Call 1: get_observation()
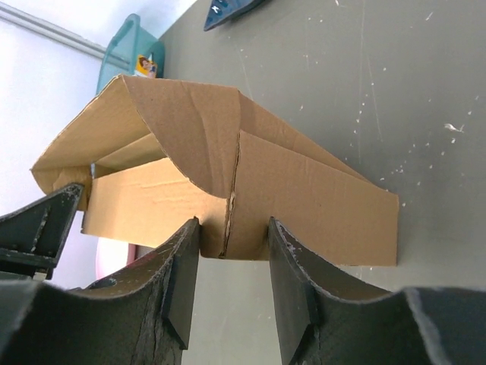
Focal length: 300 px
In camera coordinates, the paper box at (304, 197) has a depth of 17.4cm.
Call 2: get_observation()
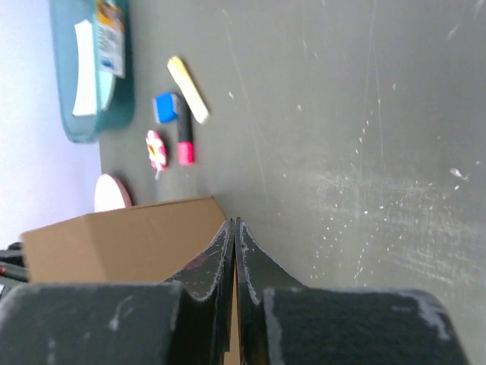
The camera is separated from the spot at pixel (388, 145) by 25.9cm.
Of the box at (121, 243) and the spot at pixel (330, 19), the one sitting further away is the box at (121, 243).
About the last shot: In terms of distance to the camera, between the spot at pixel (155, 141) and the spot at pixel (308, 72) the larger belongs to the spot at pixel (155, 141).
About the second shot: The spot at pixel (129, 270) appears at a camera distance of 31.9cm.
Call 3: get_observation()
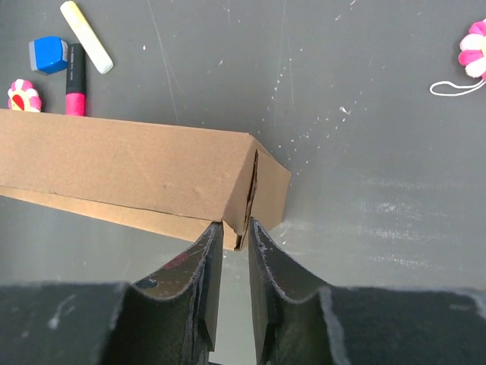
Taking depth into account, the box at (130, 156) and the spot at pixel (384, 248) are 27.4cm apart.
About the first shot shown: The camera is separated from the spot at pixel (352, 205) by 20.7cm.
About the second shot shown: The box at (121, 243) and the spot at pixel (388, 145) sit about 28.9cm from each other.
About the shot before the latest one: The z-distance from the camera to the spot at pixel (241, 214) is 40.7cm.
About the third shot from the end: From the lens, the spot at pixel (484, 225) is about 20.6cm away.
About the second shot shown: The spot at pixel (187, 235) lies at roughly 38.3cm from the camera.
